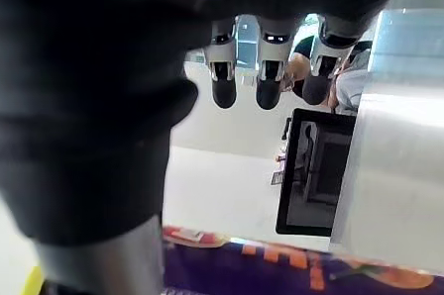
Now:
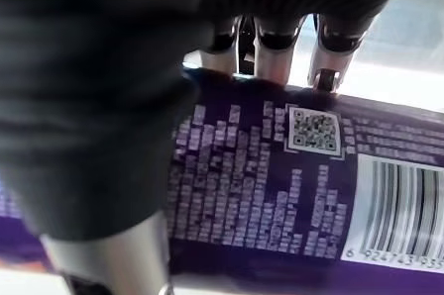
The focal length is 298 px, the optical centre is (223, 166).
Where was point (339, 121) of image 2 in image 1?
moved
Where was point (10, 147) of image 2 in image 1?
on the gripper
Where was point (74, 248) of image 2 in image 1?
on the gripper
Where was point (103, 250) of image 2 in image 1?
on the gripper
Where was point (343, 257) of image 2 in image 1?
out of view
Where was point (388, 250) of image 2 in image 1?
out of view
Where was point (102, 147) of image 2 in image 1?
on the gripper
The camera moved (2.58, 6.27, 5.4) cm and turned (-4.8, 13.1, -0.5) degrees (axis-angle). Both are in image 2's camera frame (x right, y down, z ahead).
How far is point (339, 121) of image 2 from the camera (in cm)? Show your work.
Same point in image 1: it moved, so can't triangulate
Depth by eye ≈ 10.1 cm
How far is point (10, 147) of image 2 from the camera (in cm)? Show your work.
Same point in image 1: it moves with the camera, so can't triangulate
Depth by eye ≈ 4.8 cm
